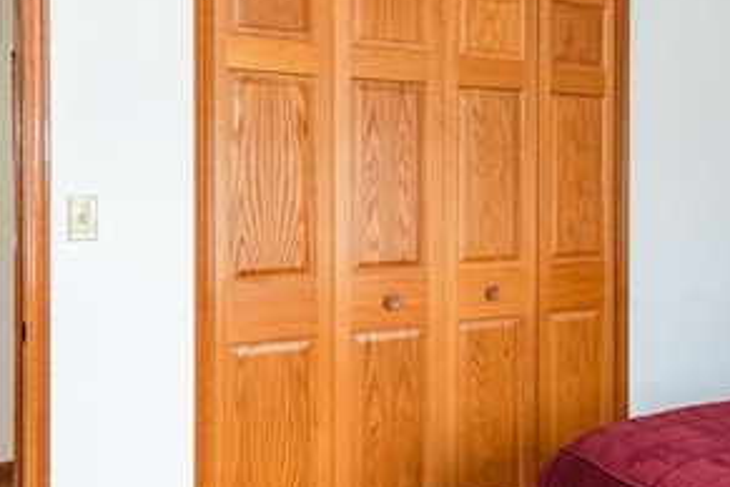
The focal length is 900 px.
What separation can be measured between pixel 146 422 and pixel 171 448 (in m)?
0.10

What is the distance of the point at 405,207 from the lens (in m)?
2.90

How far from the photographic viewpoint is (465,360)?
304cm

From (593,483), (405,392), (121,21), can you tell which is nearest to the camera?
(593,483)

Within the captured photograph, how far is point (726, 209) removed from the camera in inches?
140

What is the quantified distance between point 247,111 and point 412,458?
4.01 feet

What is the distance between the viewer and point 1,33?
4260 mm

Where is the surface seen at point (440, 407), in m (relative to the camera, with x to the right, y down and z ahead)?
(0.25, 0.54, 3.00)

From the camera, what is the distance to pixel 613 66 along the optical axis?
3242 millimetres

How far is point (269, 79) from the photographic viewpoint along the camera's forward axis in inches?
105

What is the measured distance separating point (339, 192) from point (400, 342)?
529 millimetres

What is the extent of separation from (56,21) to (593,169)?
1.85 meters

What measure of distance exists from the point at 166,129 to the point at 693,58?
208 centimetres

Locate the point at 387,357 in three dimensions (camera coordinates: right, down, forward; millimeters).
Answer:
(79, 360, 2905)

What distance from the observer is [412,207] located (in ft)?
9.56

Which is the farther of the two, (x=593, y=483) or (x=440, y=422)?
(x=440, y=422)

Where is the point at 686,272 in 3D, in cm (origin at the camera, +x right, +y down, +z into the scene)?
(128, 12, 349)

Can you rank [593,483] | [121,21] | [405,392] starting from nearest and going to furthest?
1. [593,483]
2. [121,21]
3. [405,392]

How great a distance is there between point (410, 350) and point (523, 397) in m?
0.50

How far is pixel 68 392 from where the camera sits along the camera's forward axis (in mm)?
2452

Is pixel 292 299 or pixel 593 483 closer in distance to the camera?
pixel 593 483

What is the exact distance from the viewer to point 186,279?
2.57m
